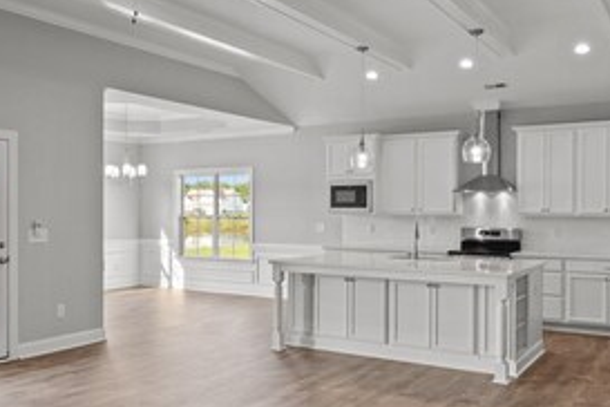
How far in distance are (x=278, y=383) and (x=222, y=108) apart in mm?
4391

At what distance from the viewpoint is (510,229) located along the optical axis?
868 centimetres

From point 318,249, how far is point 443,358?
4.78 meters

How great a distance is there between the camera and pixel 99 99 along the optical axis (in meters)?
6.78

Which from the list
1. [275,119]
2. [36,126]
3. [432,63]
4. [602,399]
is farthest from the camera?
[275,119]

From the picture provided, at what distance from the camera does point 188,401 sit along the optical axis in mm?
4793

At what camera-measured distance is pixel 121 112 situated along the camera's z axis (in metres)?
10.8

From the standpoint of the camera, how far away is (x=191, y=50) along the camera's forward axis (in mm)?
7640

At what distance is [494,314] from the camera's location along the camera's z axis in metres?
5.65

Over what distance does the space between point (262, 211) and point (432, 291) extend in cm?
542

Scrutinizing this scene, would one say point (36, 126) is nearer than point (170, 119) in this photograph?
Yes

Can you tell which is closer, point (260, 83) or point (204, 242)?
point (260, 83)

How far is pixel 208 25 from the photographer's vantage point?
6456 mm

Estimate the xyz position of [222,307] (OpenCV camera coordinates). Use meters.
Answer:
(-1.16, 1.44, 9.45)

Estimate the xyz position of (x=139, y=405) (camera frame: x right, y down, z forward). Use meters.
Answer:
(-1.15, 1.40, 4.67)

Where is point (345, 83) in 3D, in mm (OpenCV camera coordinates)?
(498, -1533, 8888)

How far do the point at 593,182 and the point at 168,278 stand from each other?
703cm

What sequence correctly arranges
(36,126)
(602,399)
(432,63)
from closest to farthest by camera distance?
(602,399) < (36,126) < (432,63)

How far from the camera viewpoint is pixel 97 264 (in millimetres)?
6805

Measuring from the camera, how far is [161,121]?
456 inches

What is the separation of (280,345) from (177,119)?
231 inches

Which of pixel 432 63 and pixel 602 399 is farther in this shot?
pixel 432 63

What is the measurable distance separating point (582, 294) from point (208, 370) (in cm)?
439
